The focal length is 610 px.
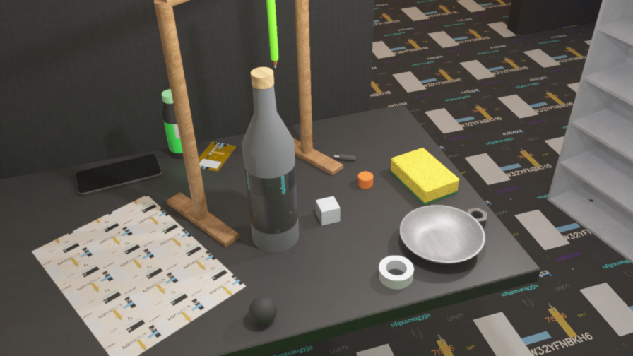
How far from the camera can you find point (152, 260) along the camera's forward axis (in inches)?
37.82

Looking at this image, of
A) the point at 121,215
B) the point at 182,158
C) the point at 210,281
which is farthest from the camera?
the point at 182,158

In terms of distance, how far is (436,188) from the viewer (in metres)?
1.038

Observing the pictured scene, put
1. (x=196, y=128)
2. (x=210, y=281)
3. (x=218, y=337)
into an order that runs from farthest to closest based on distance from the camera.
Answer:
1. (x=196, y=128)
2. (x=210, y=281)
3. (x=218, y=337)

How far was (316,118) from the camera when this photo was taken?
5.036ft

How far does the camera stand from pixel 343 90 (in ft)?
4.952

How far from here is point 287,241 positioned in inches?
37.97

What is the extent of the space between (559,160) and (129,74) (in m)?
1.389

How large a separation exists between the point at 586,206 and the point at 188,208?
1.518 meters

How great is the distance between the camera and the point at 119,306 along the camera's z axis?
888mm

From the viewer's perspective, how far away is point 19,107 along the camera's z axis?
4.222 feet

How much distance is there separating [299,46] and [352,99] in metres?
0.524

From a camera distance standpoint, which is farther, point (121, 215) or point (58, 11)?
point (58, 11)

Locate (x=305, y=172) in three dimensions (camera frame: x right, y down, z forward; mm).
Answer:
(-20, -10, 1133)

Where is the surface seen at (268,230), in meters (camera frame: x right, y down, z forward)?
(-0.075, 0.082, 0.941)

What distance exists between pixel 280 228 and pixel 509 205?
1.344 metres

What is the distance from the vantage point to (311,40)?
1.402 metres

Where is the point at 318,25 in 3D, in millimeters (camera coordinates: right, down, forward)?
(6, -349, 1385)

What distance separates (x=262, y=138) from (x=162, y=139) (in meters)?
0.656

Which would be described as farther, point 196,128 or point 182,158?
point 196,128

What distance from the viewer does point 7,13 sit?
117.1 cm

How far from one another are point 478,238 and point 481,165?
4.460 ft
